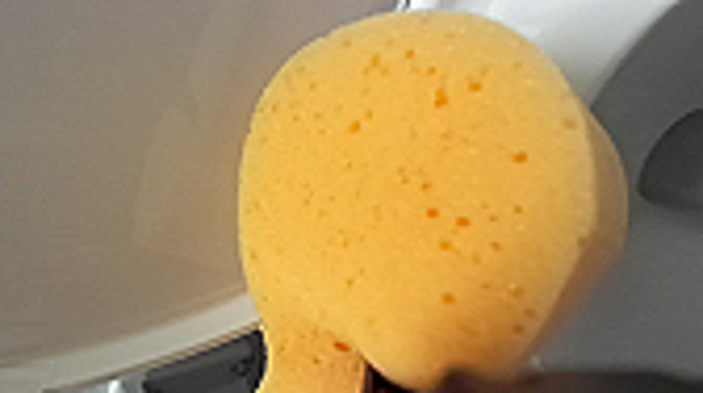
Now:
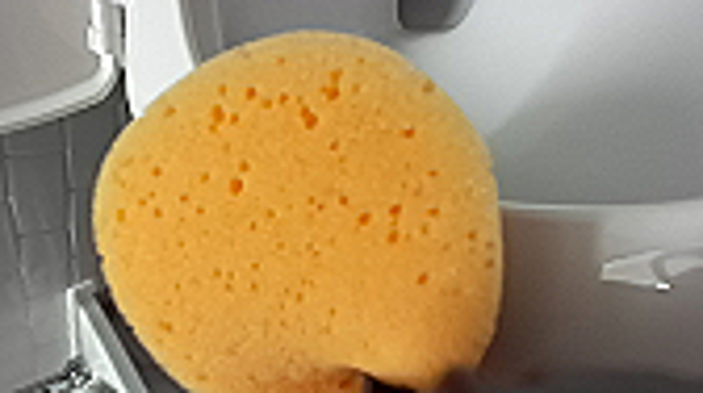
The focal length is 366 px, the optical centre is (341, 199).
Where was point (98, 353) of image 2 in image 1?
out of view
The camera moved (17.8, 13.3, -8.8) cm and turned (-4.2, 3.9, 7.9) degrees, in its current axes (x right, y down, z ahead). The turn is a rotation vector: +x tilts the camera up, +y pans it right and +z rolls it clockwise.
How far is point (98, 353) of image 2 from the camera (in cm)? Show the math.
Match in image 1: out of view, so can't triangulate
Estimated depth ≈ 74.1 cm
